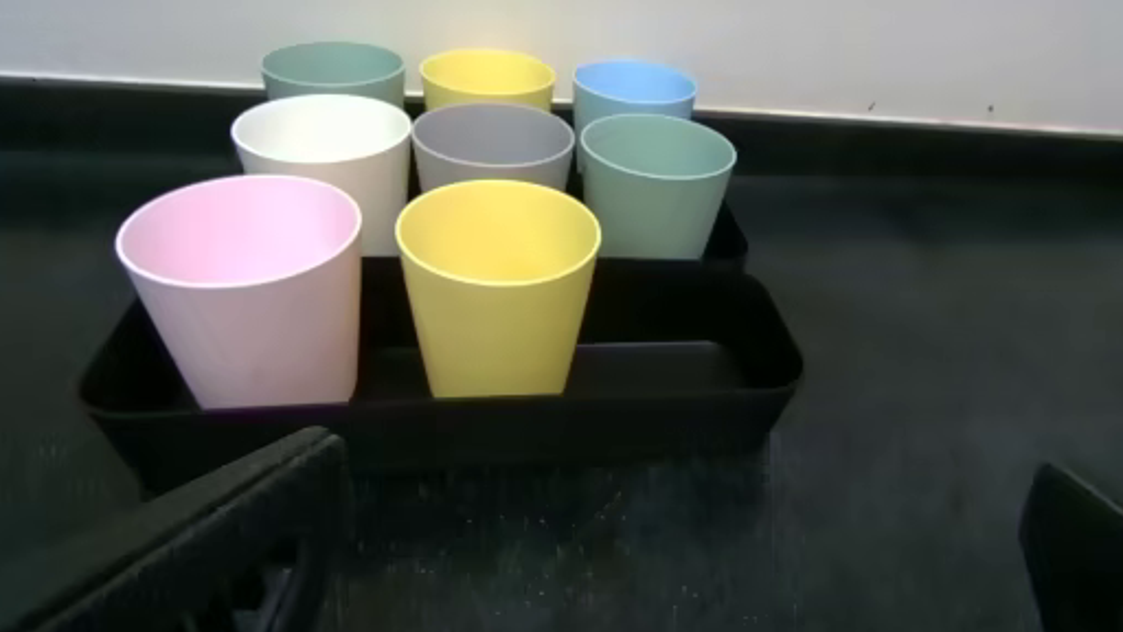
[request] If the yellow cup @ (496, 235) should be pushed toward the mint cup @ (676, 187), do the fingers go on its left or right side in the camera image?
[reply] left
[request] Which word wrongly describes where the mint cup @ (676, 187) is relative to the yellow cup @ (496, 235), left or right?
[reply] left
